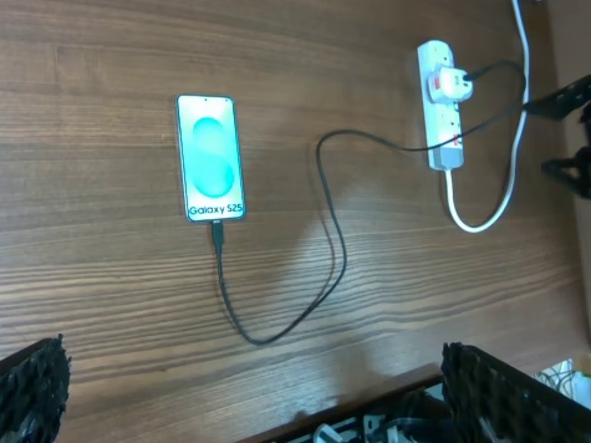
Suppose the fingers open to 5 cm. Is the phone too wide to slip between them? Format: JSON
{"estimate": true}
which direction does the phone need to be dragged to reach the socket, right or left? Format: JSON
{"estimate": "right"}
